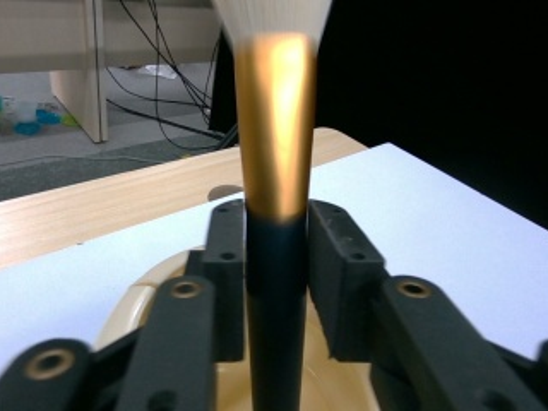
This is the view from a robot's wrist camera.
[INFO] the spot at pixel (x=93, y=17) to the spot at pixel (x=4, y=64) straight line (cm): 34.1
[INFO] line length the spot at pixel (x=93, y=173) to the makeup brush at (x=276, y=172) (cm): 151.1
